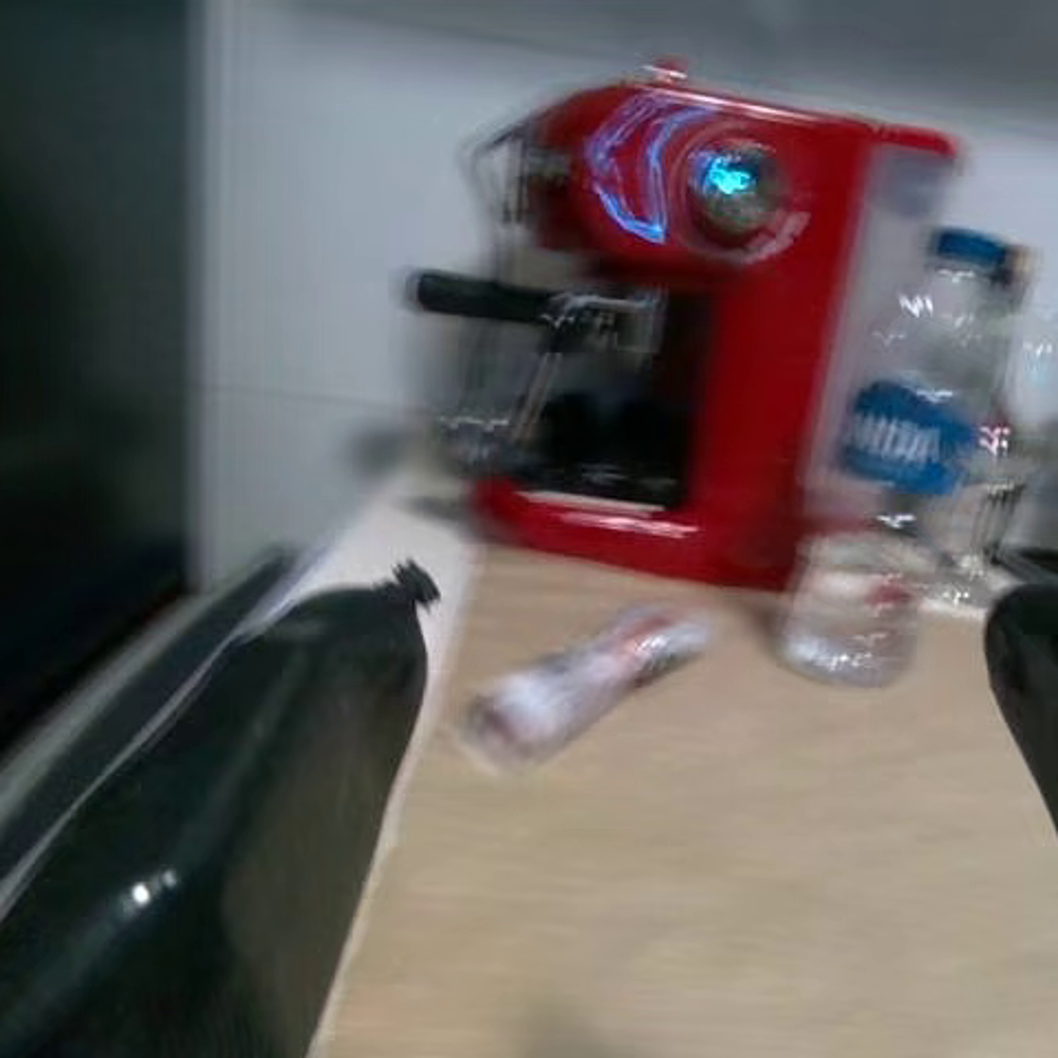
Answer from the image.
Input: I'm about to grab the tube. How wide is it? Answer in a sentence.
Output: Width-wise, the tube comes in at 3.0 centimeters.
